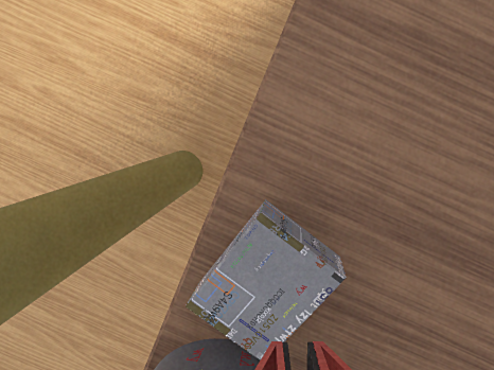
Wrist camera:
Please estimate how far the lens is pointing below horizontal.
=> Approximately 76°.
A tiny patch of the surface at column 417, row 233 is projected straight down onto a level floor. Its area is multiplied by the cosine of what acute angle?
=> Approximately 0°.
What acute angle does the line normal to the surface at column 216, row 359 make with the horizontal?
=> Approximately 3°.
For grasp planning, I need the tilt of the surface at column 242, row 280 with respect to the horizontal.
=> Approximately 0°.
